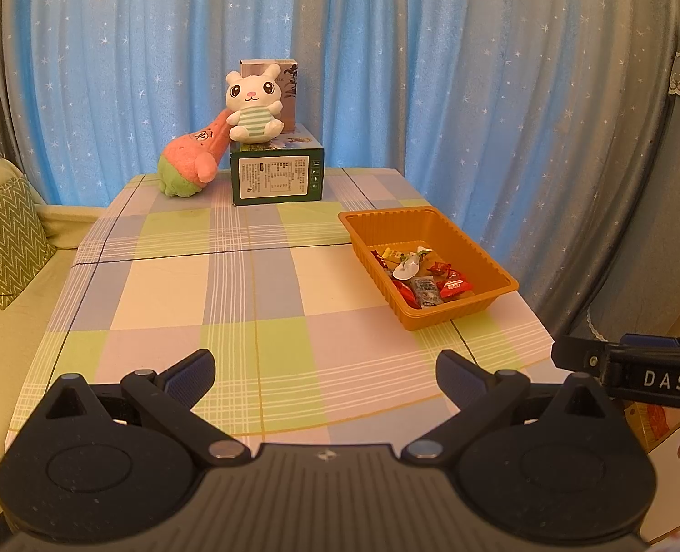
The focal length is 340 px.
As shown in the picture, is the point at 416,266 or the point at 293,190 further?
the point at 293,190

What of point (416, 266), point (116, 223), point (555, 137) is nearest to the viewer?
point (416, 266)

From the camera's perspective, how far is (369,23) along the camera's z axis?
31.47 inches

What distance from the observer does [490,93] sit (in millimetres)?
859

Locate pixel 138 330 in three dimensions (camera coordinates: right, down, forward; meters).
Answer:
(-0.285, 0.079, 0.419)

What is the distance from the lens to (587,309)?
3.933 feet

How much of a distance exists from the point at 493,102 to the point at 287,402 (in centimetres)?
101.0

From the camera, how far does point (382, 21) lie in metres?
0.767

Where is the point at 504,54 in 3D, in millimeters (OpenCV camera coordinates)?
(513, -675, 790)

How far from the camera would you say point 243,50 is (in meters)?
0.816

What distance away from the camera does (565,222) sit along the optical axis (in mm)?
1060

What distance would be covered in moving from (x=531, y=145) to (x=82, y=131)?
1.655 m

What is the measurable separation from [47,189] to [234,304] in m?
1.347

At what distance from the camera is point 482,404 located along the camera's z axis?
77mm

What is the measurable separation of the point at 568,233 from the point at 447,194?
511 mm

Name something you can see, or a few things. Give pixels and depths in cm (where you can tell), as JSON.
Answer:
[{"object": "zigzag cushion", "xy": [3, 241]}, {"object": "pink-green plush", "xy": [190, 164], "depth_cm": 68.3}, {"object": "green box", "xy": [277, 173], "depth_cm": 70.5}, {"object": "white rabbit plush", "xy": [252, 105], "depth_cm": 64.1}, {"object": "orange plastic tray", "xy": [362, 224]}]

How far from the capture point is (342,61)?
0.863 meters

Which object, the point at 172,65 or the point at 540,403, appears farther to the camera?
the point at 172,65
